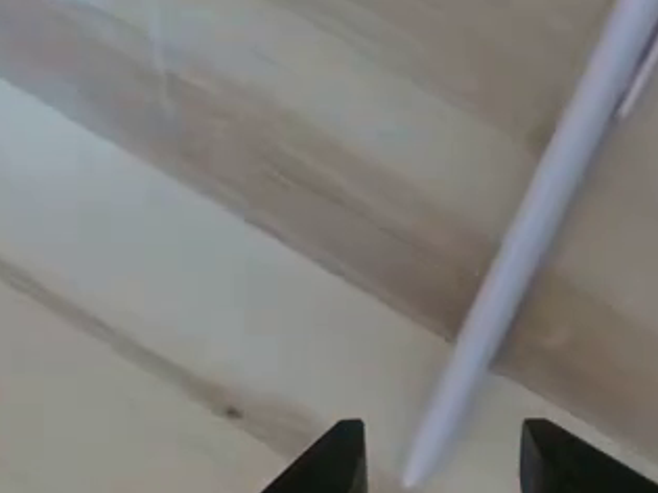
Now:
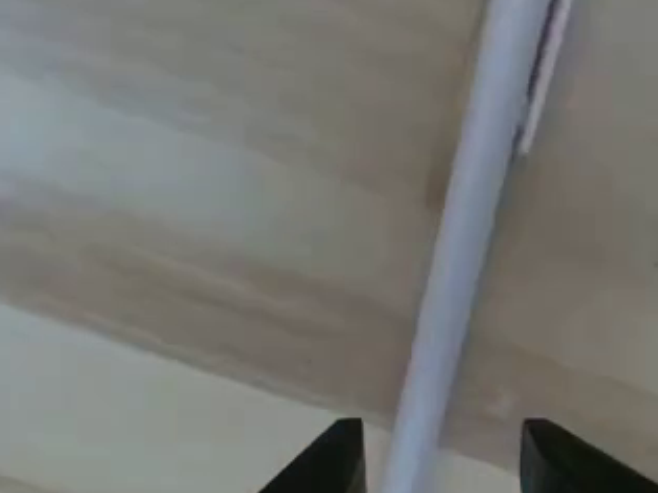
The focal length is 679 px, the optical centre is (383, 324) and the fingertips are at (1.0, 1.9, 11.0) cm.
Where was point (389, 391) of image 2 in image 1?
[459, 306]
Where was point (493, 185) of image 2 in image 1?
[591, 141]
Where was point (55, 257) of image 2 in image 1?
[203, 132]
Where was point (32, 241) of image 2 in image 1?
[188, 114]
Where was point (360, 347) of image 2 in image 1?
[442, 258]
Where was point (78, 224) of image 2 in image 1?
[232, 107]
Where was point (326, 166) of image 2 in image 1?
[455, 94]
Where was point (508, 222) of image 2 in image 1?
[596, 179]
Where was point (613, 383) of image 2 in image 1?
[656, 337]
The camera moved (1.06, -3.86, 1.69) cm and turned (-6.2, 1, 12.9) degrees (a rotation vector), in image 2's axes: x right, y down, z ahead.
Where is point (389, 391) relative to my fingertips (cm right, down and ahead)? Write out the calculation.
Same point in image 1: (459, 306)
Lens distortion: small
Corrected for the turn = (459, 306) rotated by (6.2, -1, -12.9) degrees = (434, 217)
Parallax in y = 217 - 391 = -174 px
Pixels from centre = 217 - 324 = -107 px
Depth = (focal length × move down - pixels from centre × move ahead) / parallax = (679 × (-3.86) - (-107) × 1.69) / (-174) = (-2620.94 - (-180.83)) / (-174) = -2440.11 / (-174) = 14.0 cm
Right of the camera = (x - centre x) × depth / focal length = (389 - 383) × 14.0 / 679 = 0.1 cm
Down from the camera = (y - centre y) × depth / focal length = (391 - 324) × 14.0 / 679 = 1.4 cm
Offset = (right, down, depth) - fingertips = (0.1, 1.4, 14.0) - (1.0, 1.9, 11.0) = (-0.9, -0.5, 3.0) cm
Is that point where the fingertips would close? no
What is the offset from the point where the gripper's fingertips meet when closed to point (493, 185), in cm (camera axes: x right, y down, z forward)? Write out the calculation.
Same point in image 1: (591, 141)
Lens distortion: small
Corrected for the turn = (591, 141) rotated by (6.2, -1, -12.9) degrees = (530, 18)
Parallax in y = 18 - 185 = -167 px
Pixels from centre = 18 - 324 = -306 px
Depth = (focal length × move down - pixels from centre × move ahead) / parallax = (679 × (-3.86) - (-306) × 1.69) / (-167) = (-2620.94 - (-517.14)) / (-167) = -2103.8 / (-167) = 12.6 cm
Right of the camera = (x - centre x) × depth / focal length = (493 - 383) × 12.6 / 679 = 2.0 cm
Down from the camera = (y - centre y) × depth / focal length = (185 - 324) × 12.6 / 679 = -2.6 cm
Offset = (right, down, depth) - fingertips = (2.0, -2.6, 12.6) - (1.0, 1.9, 11.0) = (1.0, -4.5, 1.6) cm
Is that point where the fingertips would close? no
